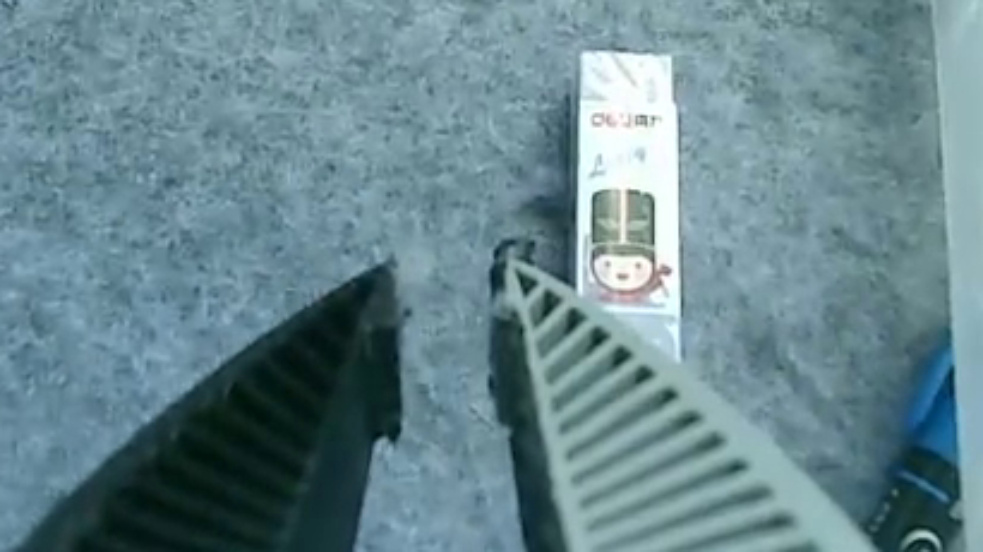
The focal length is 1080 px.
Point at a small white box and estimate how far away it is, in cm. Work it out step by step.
Position in the image: (626, 121)
Endpoints: (576, 205), (677, 205)
Size in the image = 677 − 576 = 101 px
Physical size ≈ 1.6 cm
Distance = focal length × physical size ÷ size in the image = 1080 × 1.6 ÷ 101 = 17.1 cm
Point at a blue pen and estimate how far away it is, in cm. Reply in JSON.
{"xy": [914, 529], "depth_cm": 16.0}
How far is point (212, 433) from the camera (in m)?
0.101
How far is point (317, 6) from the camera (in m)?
0.197
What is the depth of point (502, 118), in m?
0.189
